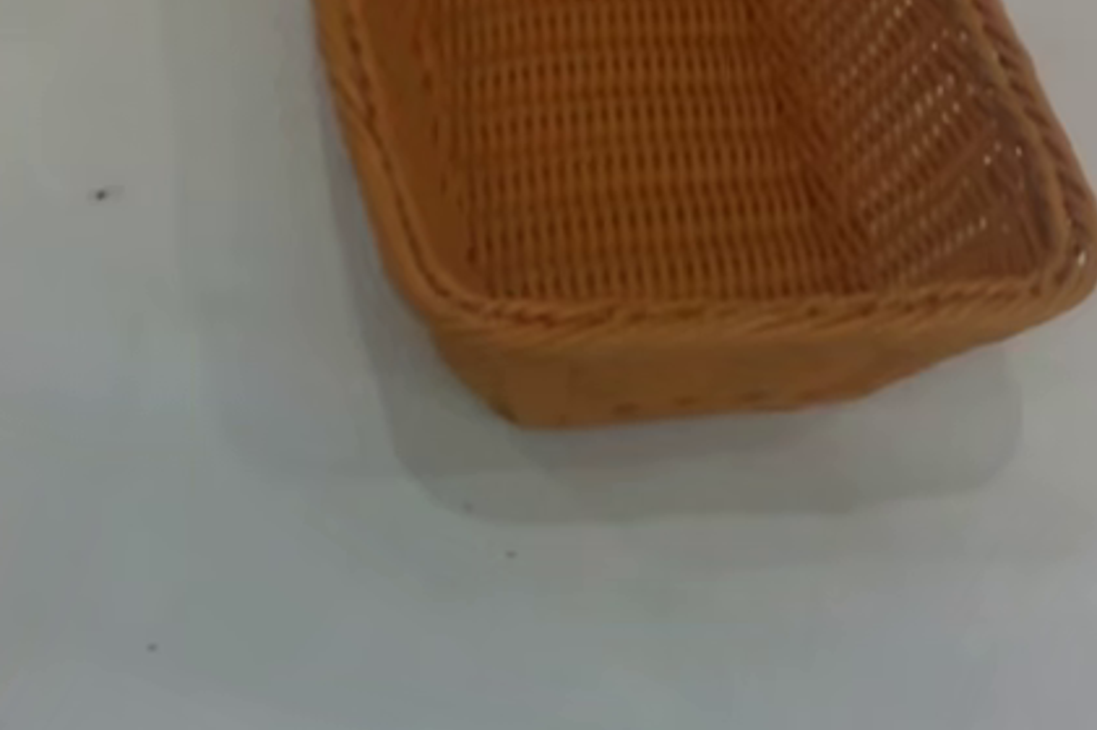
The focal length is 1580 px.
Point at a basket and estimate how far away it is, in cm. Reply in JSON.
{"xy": [723, 314], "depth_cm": 40.1}
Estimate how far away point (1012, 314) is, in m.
0.405
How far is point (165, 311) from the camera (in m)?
0.510
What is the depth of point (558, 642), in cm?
45.5
